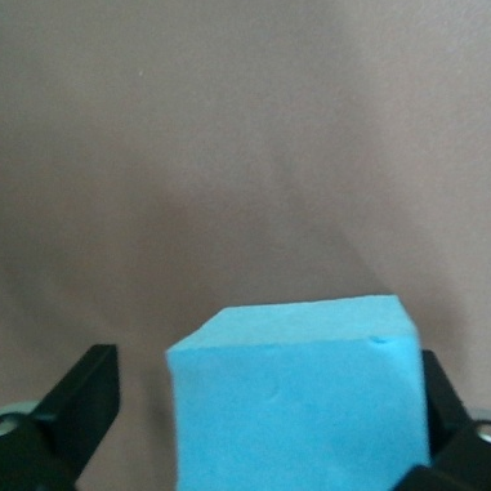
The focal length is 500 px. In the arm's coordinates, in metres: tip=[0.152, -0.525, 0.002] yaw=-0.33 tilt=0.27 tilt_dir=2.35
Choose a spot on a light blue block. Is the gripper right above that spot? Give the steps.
Light blue block: at (300, 397)
Going straight down, the gripper lands at: (263, 376)
Gap right in the picture: about 0.024 m
Gap up in the picture: about 0.011 m, after correcting for the viewing angle (in raw pixels, the point is below the landing spot)
Picture right, in the arm's axes = (cos(yaw), sin(yaw)) = (cos(-0.33), sin(-0.33)) = (0.946, -0.324)
Picture up, in the arm's axes = (-sin(yaw), cos(yaw)) = (0.324, 0.946)
Move = gap right * picture right + gap up * picture up = 0.024 * (0.946, -0.324) + 0.011 * (0.324, 0.946) = (0.026, 0.003) m
Goal = tip + move = (0.152, -0.525) + (0.026, 0.003) = (0.178, -0.522) m
Length of the move = sqrt(0.026^2 + 0.003^2) = 0.026 m
Lined up (within 0.02 m)? 0.026 >= 0.02, so no
